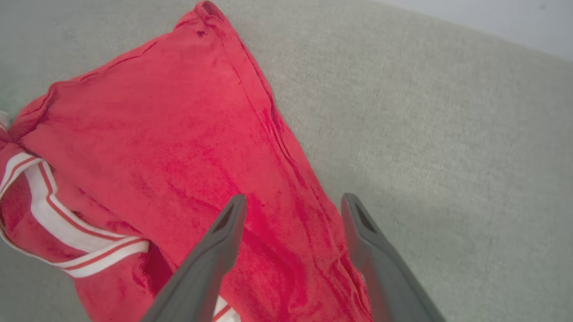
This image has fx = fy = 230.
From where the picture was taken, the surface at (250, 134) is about eight inches away.
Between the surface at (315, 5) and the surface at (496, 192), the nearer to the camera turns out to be the surface at (496, 192).
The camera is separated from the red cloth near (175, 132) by nine inches.
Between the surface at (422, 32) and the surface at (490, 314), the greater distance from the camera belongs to the surface at (422, 32).
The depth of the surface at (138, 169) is eight inches.
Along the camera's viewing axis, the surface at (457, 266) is seven inches out.
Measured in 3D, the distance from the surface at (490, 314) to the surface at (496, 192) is four inches.
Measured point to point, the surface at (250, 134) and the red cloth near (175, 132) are three inches apart.
